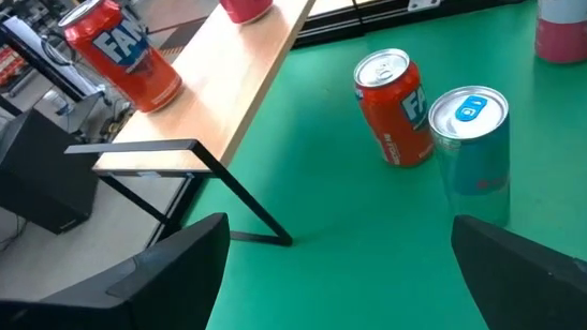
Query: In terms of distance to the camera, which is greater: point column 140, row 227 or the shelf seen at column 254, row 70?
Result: point column 140, row 227
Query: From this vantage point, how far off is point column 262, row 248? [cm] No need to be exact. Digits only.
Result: 42
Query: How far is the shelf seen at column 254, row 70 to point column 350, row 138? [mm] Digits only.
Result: 161
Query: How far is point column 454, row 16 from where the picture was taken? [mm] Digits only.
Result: 533
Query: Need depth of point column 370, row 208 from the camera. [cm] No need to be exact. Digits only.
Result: 39
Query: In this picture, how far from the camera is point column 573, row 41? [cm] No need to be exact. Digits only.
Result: 36
